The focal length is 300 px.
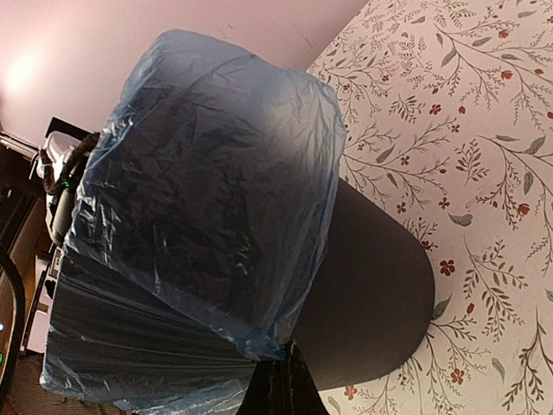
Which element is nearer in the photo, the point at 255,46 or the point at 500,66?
the point at 500,66

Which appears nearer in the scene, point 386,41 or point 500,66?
point 500,66

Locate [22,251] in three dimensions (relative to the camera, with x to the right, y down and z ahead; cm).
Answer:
(-408.7, 72.3, 345.6)

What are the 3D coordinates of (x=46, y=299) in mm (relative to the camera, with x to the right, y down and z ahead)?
(-2685, 1083, 2565)

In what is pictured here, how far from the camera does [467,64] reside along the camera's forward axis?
0.296 metres

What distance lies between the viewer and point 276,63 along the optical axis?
0.686 meters

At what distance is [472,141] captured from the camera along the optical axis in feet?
0.879

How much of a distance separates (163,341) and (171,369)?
0.013 metres

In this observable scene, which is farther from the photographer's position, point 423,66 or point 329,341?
point 423,66

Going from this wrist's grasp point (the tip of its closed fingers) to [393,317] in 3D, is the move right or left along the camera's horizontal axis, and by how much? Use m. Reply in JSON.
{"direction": "right", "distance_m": 0.086}

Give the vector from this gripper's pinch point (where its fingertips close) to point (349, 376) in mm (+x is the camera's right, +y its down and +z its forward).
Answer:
(53, 76, 100)

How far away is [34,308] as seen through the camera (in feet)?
7.898

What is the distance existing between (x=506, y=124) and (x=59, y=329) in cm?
37.2

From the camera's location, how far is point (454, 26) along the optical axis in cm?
32.9

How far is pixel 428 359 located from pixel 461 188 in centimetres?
17.4

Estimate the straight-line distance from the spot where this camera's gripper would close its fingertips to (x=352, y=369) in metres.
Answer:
0.128

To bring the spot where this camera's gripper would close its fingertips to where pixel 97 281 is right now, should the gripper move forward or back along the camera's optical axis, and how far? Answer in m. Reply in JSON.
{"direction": "back", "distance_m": 0.021}

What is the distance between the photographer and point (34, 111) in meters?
0.612

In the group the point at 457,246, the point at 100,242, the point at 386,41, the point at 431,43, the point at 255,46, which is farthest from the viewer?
the point at 255,46

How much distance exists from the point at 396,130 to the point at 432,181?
0.104 metres

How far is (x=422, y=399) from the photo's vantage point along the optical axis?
21.1cm

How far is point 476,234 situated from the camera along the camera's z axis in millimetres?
236

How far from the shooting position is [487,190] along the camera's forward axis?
0.783 feet

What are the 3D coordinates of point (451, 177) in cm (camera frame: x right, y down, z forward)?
(18.6, -3.0, 27.8)

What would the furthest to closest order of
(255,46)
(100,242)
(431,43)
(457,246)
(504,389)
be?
1. (255,46)
2. (431,43)
3. (457,246)
4. (504,389)
5. (100,242)

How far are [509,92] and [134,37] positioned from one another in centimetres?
73.6
